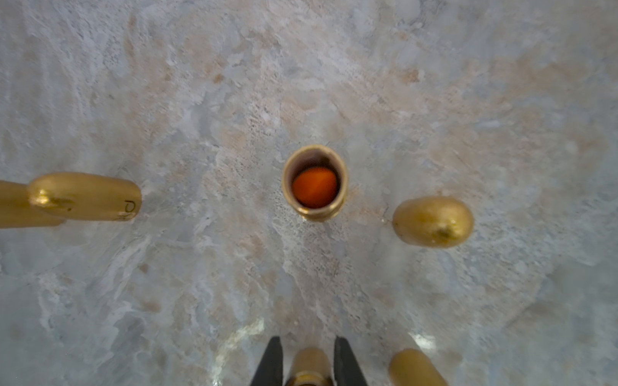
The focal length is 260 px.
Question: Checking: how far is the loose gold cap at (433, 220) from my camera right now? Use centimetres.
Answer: Roughly 8.5 cm from the viewpoint.

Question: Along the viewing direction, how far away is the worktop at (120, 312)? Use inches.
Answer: It's 4.9 in away.

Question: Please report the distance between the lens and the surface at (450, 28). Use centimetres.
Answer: Roughly 12.8 cm.

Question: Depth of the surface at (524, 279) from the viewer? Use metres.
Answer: Close to 0.112 m.

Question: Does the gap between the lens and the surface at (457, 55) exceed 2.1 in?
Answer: yes

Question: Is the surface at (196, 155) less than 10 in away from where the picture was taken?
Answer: yes

